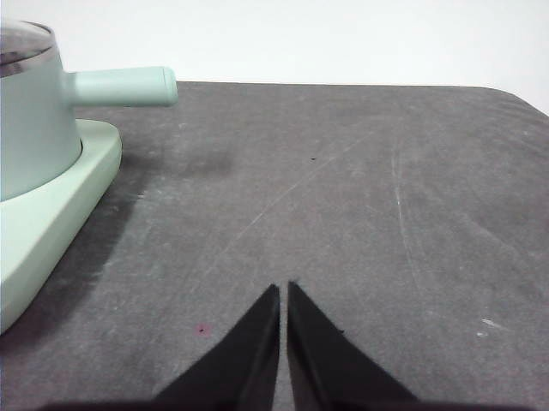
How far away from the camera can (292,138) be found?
0.503 metres

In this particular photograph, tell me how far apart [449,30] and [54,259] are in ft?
2.209

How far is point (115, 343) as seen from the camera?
0.238 metres

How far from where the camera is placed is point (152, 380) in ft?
0.722

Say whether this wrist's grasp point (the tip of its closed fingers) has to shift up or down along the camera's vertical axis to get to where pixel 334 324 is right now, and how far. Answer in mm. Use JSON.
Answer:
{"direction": "down", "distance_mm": 50}

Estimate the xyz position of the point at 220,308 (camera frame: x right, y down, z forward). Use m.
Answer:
(-0.041, 0.072, 0.264)

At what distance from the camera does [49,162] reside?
28.5 centimetres

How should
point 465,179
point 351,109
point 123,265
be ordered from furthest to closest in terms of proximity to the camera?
point 351,109 > point 465,179 > point 123,265

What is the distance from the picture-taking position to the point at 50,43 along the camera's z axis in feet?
0.910

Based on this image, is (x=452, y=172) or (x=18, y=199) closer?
(x=18, y=199)

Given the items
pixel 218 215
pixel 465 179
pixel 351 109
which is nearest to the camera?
pixel 218 215

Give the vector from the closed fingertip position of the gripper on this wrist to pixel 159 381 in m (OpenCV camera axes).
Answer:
(-0.070, 0.071, 0.097)

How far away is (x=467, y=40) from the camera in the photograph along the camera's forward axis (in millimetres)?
663

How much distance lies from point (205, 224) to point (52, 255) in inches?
4.78

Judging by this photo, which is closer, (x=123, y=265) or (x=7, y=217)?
(x=7, y=217)

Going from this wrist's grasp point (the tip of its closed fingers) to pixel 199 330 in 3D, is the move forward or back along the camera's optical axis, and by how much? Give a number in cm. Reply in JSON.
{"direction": "forward", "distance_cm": 12.6}

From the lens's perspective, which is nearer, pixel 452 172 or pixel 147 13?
pixel 452 172

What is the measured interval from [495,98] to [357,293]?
55.8cm

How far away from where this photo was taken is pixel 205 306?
26.5 cm

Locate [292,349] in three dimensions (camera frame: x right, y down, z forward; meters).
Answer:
(0.003, 0.040, 0.106)

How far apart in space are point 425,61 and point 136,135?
0.503 metres

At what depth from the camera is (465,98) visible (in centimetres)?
66.3

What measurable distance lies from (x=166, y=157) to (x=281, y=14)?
349 mm

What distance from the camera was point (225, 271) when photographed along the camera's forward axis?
0.294 m

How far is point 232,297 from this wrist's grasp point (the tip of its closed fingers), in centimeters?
15.8

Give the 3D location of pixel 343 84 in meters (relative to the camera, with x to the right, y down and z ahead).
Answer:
(0.113, -0.218, 0.703)

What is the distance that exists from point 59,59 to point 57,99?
0.107 feet
